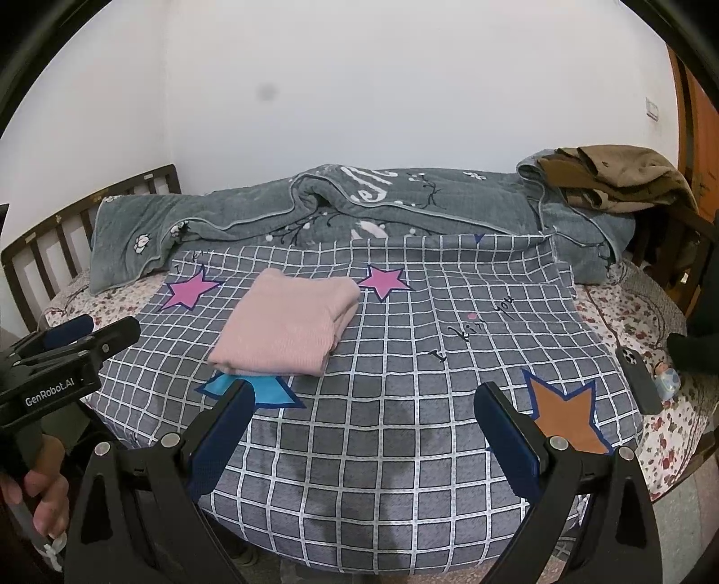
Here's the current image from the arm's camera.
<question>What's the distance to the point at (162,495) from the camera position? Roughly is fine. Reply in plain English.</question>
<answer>Looking through the camera, the point at (162,495) is about 4 cm away.</answer>
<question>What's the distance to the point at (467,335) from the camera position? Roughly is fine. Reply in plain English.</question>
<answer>Looking through the camera, the point at (467,335) is about 41 cm away.</answer>
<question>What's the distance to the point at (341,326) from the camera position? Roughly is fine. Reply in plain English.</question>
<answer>Looking through the camera, the point at (341,326) is about 44 cm away.</answer>
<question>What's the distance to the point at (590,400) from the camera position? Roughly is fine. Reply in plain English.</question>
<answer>Looking through the camera, the point at (590,400) is about 27 cm away.</answer>
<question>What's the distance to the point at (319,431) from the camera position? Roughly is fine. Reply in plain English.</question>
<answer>Looking through the camera, the point at (319,431) is about 30 cm away.</answer>
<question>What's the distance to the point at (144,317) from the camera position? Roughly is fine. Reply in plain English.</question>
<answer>Looking through the camera, the point at (144,317) is about 49 cm away.</answer>
